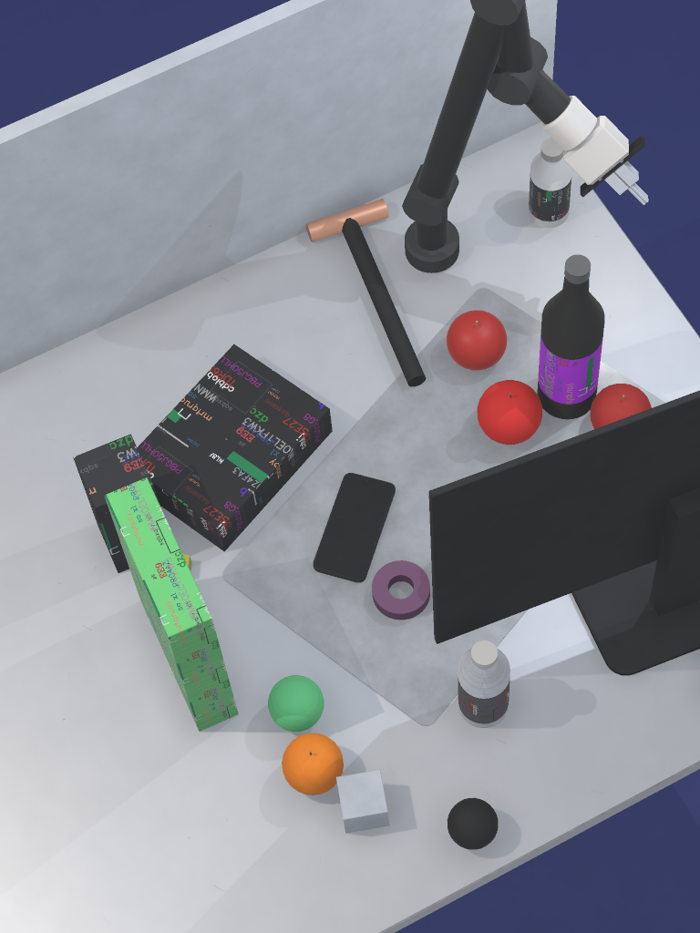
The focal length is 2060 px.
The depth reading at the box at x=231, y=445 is 258 centimetres.
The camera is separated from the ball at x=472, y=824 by 234 centimetres.
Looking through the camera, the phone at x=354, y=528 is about 258 centimetres away.
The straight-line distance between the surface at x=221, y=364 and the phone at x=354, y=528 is 27 centimetres.
